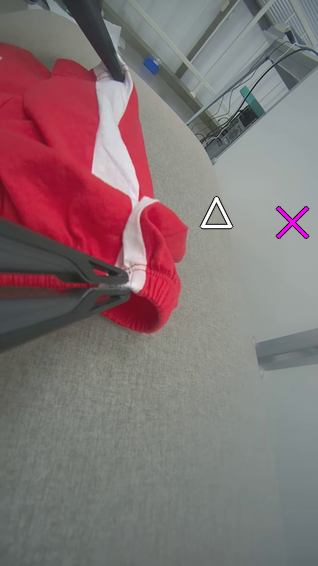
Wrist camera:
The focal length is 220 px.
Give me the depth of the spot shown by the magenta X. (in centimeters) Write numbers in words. Sixty-three centimetres.
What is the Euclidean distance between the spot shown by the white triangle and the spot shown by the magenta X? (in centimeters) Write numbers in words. Thirty-eight centimetres.
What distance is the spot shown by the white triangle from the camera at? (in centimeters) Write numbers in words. Forty-one centimetres.
